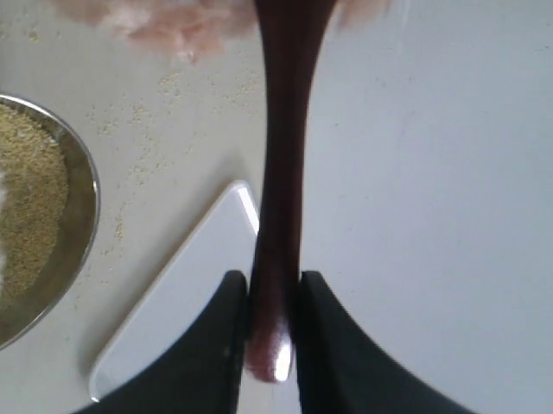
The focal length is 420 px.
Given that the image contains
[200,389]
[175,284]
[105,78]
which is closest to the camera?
[200,389]

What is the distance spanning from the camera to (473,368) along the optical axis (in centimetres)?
55.9

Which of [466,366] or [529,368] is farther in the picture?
[466,366]

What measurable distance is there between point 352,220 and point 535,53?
0.286 meters

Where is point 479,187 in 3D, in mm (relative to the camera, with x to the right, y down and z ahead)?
(224, -2, 470)

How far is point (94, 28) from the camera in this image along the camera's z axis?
29.1cm

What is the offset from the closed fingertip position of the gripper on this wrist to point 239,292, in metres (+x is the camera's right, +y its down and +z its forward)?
(-0.008, -0.007, -0.020)

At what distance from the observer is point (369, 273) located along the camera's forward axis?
59.9cm

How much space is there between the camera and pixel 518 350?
1.689 feet

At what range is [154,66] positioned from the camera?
346 millimetres

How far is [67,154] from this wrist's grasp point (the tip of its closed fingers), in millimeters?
178

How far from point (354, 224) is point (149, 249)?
0.291 m

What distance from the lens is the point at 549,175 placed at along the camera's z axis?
1.398ft

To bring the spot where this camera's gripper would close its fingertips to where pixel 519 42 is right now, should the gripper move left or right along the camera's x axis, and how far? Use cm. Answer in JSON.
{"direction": "right", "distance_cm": 22.7}

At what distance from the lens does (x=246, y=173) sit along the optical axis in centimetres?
51.7

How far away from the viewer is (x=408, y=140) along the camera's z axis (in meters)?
0.497

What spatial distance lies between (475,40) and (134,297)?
412 millimetres

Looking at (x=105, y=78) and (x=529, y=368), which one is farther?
(x=529, y=368)

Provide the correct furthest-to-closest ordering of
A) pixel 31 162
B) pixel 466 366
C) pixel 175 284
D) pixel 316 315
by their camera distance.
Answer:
pixel 466 366 > pixel 175 284 > pixel 31 162 > pixel 316 315

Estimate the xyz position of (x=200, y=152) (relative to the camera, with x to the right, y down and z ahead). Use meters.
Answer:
(-0.075, -0.037, 0.429)

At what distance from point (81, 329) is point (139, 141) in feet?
0.543

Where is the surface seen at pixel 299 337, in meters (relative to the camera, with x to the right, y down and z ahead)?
(0.006, 0.036, 0.104)

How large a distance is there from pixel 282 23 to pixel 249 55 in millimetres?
373

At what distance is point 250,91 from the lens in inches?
18.61

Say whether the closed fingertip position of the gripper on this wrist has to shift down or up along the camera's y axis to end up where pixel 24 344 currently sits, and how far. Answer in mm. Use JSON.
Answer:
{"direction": "down", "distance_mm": 83}

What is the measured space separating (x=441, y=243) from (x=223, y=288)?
47.1cm

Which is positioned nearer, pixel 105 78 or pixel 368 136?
pixel 105 78
